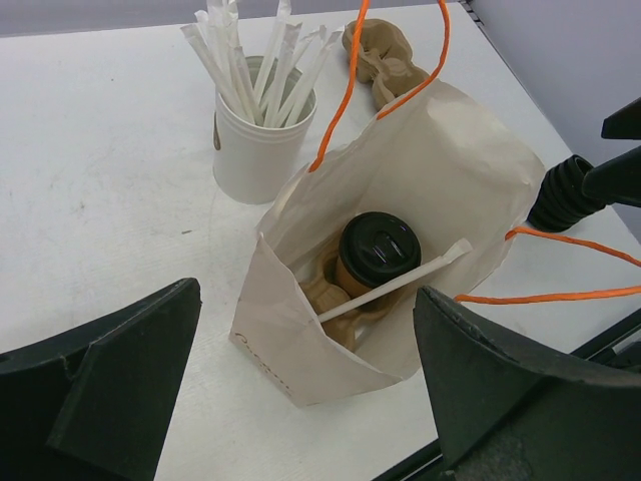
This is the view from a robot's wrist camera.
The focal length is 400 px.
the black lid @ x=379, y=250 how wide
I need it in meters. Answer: 0.082 meters
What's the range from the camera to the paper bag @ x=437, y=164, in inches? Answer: 14.1 inches
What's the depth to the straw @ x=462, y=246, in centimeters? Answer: 35.2 centimeters
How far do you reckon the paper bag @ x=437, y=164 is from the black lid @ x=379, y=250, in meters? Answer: 0.101 meters
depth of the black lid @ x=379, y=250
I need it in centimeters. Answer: 40.3 centimeters
